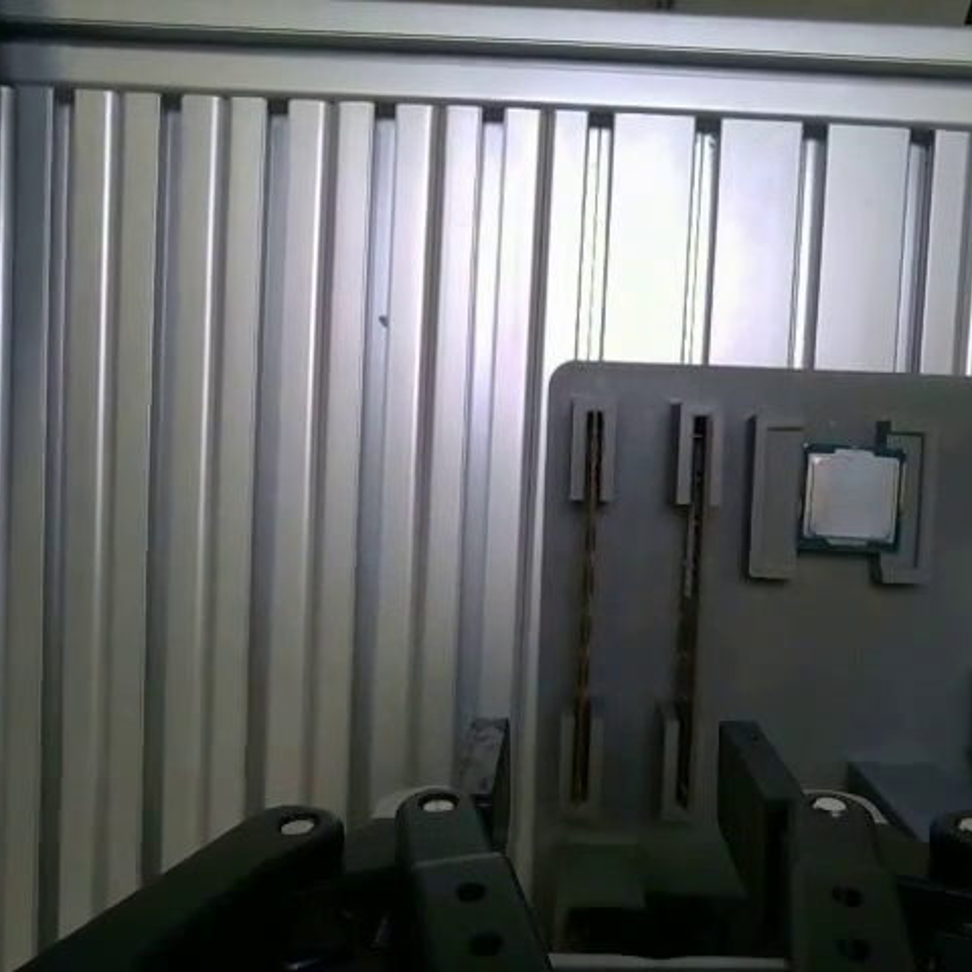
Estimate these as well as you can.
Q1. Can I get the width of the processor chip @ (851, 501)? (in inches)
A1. 1.3

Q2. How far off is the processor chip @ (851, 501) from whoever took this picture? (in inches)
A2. 10.9

